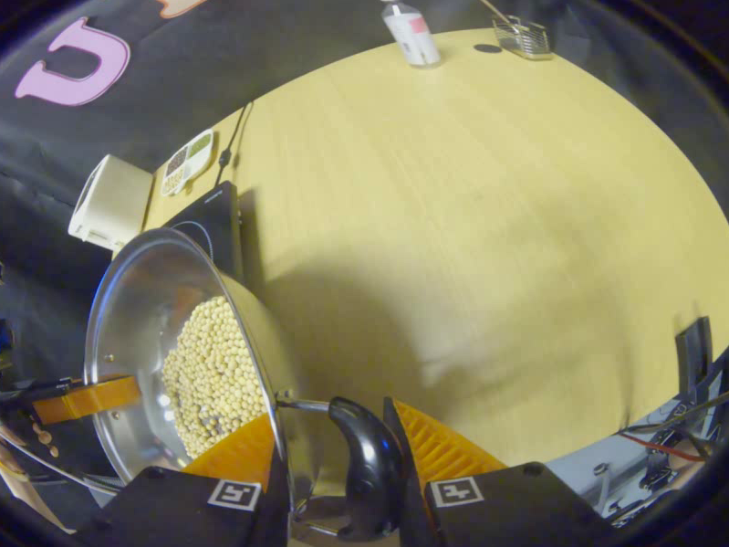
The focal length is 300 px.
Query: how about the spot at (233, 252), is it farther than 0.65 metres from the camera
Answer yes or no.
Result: no
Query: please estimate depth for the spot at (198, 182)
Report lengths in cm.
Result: 48.0 centimetres
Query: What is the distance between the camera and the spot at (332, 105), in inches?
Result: 16.2 inches
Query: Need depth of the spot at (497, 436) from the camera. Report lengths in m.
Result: 0.204 metres
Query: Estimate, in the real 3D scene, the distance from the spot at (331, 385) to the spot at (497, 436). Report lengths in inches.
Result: 6.8 inches
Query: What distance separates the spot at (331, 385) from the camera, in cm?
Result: 27.4 centimetres
